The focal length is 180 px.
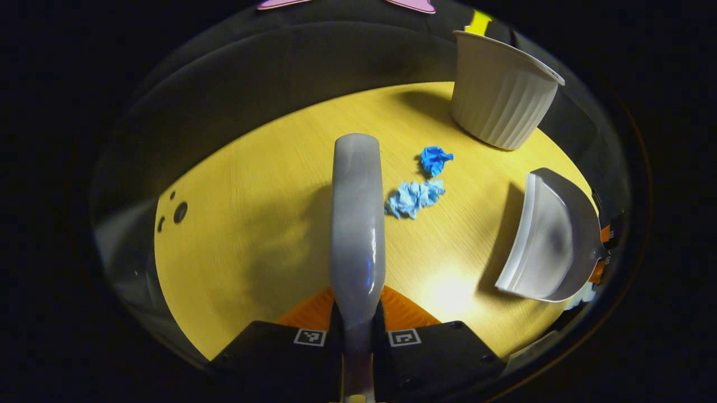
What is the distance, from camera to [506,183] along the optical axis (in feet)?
0.732

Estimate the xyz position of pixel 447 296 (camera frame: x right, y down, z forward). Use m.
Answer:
(0.099, 0.115, 0.156)

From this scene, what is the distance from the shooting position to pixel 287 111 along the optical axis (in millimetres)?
325

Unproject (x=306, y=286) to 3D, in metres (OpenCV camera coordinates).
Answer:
(-0.057, 0.101, 0.172)

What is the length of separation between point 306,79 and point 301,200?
0.929ft

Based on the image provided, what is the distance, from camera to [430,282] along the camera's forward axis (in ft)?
0.548

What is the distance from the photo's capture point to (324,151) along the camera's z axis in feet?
0.878

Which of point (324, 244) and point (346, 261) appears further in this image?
point (324, 244)

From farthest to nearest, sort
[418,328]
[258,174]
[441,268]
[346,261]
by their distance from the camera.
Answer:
[258,174]
[441,268]
[346,261]
[418,328]

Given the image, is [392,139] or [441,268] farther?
[392,139]

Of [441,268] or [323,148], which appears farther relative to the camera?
[323,148]

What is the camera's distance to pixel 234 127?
0.274 m

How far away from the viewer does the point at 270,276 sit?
6.98 inches

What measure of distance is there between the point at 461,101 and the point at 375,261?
35.2 centimetres

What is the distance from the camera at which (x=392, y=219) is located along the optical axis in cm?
20.5

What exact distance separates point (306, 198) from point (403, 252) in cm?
14.1

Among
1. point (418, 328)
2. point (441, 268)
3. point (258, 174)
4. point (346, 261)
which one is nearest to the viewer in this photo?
point (418, 328)

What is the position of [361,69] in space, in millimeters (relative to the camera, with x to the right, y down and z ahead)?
(7, -351, 296)

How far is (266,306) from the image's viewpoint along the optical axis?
0.519 ft

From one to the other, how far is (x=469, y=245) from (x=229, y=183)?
0.375 meters

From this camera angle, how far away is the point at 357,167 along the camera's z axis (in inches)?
4.84

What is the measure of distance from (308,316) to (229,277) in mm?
169

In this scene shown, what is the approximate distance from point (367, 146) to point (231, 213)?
228 millimetres
